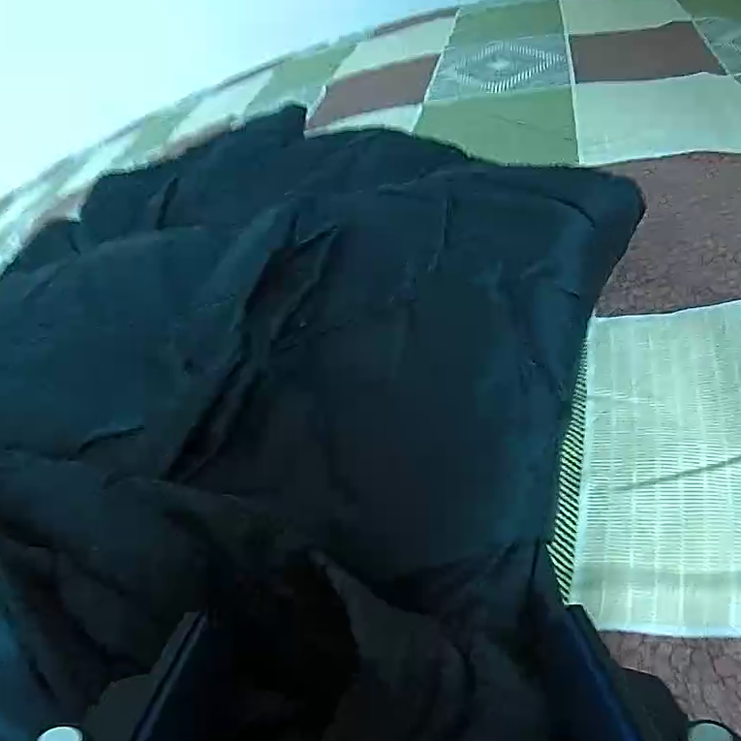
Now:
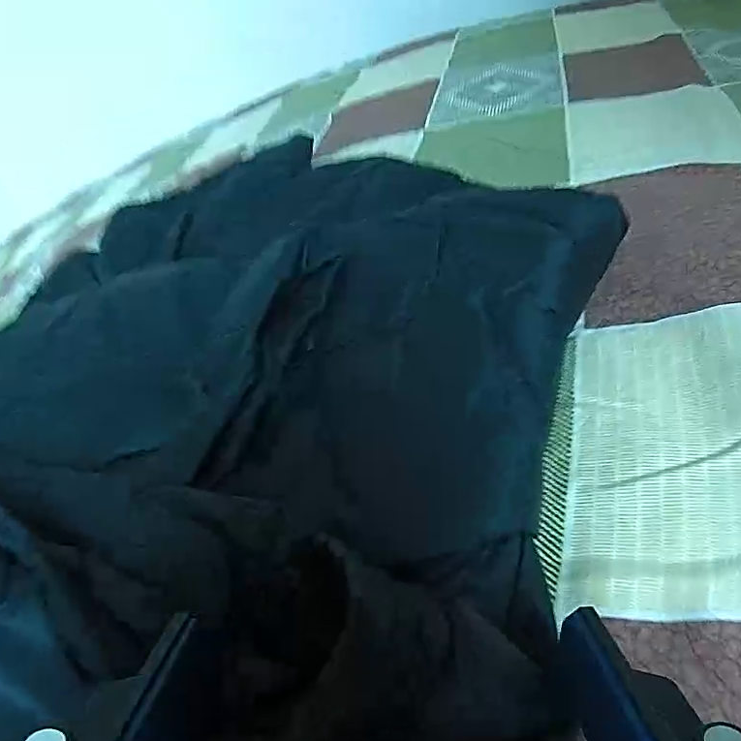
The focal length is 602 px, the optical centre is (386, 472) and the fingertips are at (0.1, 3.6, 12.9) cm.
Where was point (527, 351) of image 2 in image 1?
[546, 335]
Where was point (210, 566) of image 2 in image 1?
[191, 570]
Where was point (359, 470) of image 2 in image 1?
[357, 462]
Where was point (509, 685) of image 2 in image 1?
[523, 714]
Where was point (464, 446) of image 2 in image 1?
[474, 440]
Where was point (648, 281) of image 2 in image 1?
[664, 270]
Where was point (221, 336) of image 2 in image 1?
[208, 305]
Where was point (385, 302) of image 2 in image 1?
[385, 282]
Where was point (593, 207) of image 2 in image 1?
[610, 188]
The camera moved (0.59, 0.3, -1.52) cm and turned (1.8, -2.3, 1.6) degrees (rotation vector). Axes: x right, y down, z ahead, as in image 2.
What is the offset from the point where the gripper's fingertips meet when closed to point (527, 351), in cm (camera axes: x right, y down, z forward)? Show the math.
Same point in image 1: (546, 335)
Lens distortion: small
With the camera's turn undone = (546, 335) rotated by (-1.8, 2.3, -1.6) degrees = (567, 349)
Shift in x = 567 - 527 = 40 px
Pixels from centre = 567 - 386 = 181 px
Depth = (focal length · move right - pixels from centre · move ahead) / shift = (602 · 0.59 - 181 · (-1.52)) / 40 = (355.18 - (-275.12)) / 40 = 630.3 / 40 = 15.8 cm
Right of the camera ≈ 3.8 cm
Down from the camera ≈ -3.3 cm
Offset = (right, down, depth) - fingertips = (3.8, -3.3, 15.8) - (0.1, 3.6, 12.9) = (3.7, -6.9, 2.9) cm
Would closing now pinch that exact spot? no
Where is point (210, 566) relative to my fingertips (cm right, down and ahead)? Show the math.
Same point in image 1: (191, 570)
Lens distortion: small
With the camera's turn undone = (191, 570) rotated by (-1.8, 2.3, -1.6) degrees = (219, 593)
Shift in y = 593 - 566 = 27 px
Pixels from centre = 593 - 472 = 121 px
Depth = (focal length · move down - pixels from centre · move ahead) / shift = (602 · 0.3 - 121 · (-1.52)) / 27 = (180.6 - (-183.92)) / 27 = 364.52 / 27 = 13.5 cm
Right of the camera ≈ -4.1 cm
Down from the camera ≈ 2.2 cm
Offset = (right, down, depth) - fingertips = (-4.1, 2.2, 13.5) - (0.1, 3.6, 12.9) = (-4.2, -1.4, 0.6) cm
Would closing now pinch that exact spot? maybe
